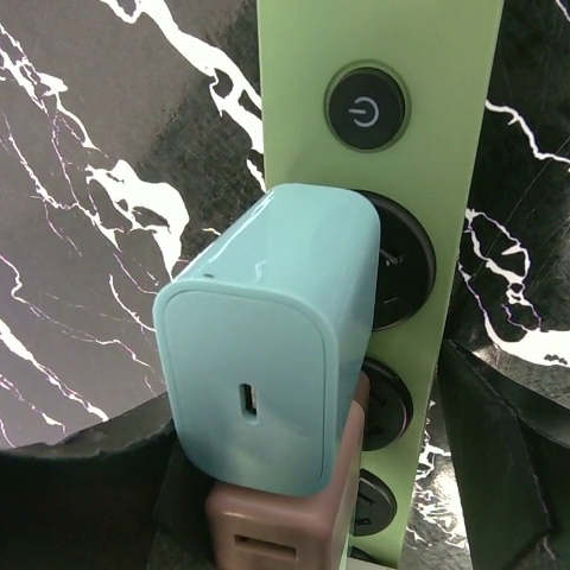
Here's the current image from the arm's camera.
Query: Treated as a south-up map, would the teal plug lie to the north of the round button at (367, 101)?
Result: Yes
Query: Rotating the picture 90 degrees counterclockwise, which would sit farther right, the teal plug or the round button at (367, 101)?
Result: The teal plug
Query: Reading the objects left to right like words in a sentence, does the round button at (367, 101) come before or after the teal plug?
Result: After
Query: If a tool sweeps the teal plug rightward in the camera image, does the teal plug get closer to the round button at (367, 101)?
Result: Yes
